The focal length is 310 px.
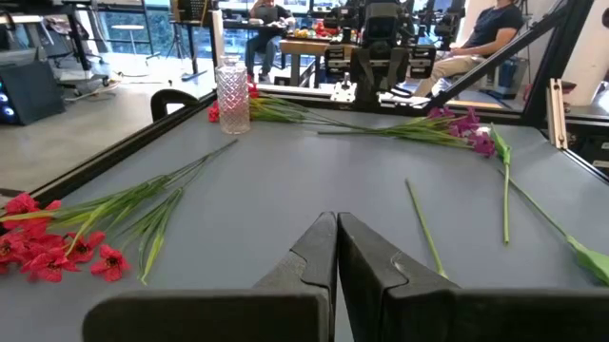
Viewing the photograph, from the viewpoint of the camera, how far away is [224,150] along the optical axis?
51.4 cm

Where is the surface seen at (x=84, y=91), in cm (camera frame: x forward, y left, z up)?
(350.2, 256.6, 94.7)

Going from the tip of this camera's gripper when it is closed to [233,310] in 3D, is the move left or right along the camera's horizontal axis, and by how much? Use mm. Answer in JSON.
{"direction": "left", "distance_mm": 19}

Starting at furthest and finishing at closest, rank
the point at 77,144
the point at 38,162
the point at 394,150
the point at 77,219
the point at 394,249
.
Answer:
the point at 77,144
the point at 38,162
the point at 394,150
the point at 77,219
the point at 394,249

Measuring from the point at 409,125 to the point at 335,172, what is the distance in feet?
0.733

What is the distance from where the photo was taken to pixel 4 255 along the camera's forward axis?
27.3cm

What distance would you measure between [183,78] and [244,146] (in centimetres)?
413.2

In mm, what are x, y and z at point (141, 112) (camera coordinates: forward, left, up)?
(3173, 1722, 637)

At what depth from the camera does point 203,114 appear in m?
0.665

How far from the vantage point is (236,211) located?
369 millimetres

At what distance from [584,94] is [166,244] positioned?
5350mm

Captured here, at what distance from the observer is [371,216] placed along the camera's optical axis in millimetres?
369

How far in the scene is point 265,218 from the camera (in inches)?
14.10

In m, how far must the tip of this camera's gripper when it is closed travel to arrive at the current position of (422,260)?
0.236

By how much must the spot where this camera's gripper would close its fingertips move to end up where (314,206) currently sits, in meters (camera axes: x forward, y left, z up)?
(0.273, 0.001, -0.021)

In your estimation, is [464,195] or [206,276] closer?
[206,276]

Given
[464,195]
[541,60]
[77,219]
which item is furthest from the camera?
[541,60]

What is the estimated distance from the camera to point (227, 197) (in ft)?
1.296

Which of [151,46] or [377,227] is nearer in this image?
[377,227]

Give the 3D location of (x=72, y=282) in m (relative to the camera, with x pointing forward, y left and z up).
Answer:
(0.270, 0.208, -0.096)

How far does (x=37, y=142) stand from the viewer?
247.9 centimetres

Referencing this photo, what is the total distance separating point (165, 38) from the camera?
4258 mm

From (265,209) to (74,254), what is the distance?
0.193 metres

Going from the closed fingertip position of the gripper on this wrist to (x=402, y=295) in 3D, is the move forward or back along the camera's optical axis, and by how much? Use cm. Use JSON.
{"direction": "back", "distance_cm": 5.6}

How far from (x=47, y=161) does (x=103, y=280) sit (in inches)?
101.43

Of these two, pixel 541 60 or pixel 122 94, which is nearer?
pixel 541 60

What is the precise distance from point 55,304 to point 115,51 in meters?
5.083
